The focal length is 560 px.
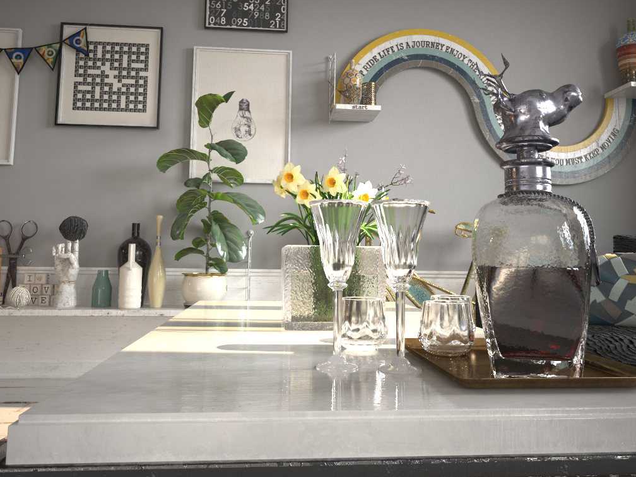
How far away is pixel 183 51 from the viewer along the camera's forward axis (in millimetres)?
3237

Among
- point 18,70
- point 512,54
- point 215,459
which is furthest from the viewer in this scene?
point 512,54

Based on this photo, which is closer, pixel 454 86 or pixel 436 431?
pixel 436 431

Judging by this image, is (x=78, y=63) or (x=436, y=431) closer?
(x=436, y=431)

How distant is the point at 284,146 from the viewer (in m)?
3.25

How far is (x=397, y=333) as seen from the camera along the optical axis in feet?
2.49

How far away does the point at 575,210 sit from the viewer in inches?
27.0

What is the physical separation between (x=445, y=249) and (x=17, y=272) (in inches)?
95.6

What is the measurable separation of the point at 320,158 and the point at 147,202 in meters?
1.03

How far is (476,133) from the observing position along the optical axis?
3.39 metres

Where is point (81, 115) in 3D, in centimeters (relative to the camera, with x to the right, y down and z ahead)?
(-135, -70, 315)

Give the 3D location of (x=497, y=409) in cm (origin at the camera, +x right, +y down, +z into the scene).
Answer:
(18, 17, 57)

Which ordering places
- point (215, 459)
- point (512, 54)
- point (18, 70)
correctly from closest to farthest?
point (215, 459), point (18, 70), point (512, 54)

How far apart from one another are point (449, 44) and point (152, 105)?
1.82 metres

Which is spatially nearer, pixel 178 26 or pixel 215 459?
pixel 215 459

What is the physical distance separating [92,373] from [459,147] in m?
2.98

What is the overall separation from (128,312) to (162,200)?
26.8 inches

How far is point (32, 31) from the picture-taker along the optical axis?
3160 millimetres

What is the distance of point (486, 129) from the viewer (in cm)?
336

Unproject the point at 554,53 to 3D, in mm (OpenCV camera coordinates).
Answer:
(1492, -1168, 3454)

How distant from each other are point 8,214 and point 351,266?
295cm

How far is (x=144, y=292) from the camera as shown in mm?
3058

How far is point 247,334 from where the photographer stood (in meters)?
1.09
